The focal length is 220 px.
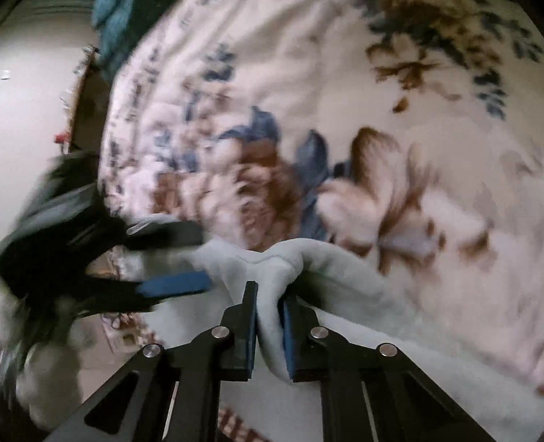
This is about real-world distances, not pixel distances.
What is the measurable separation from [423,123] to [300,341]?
14.9cm

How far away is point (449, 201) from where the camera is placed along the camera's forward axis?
109mm

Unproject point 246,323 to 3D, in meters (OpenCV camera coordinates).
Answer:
(-0.011, 0.042, 0.083)

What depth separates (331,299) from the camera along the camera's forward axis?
117 millimetres

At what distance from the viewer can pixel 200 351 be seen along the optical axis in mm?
64

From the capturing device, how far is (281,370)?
0.276 feet

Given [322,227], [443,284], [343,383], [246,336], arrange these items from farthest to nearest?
[322,227], [443,284], [246,336], [343,383]

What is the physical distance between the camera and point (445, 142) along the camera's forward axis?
10.5 centimetres

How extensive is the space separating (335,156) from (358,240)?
0.209 ft

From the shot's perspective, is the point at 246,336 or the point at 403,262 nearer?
the point at 246,336

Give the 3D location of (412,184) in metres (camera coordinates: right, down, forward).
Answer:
(0.092, -0.025, 0.124)

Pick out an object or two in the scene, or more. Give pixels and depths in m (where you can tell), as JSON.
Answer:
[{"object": "pants", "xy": [343, 268], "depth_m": 0.112}, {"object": "blanket", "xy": [416, 93]}]

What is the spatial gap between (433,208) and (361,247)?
59 millimetres

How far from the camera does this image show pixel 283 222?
0.18m

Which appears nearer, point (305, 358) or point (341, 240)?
point (305, 358)

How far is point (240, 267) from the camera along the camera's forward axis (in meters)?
0.14

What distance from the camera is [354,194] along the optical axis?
0.487 ft
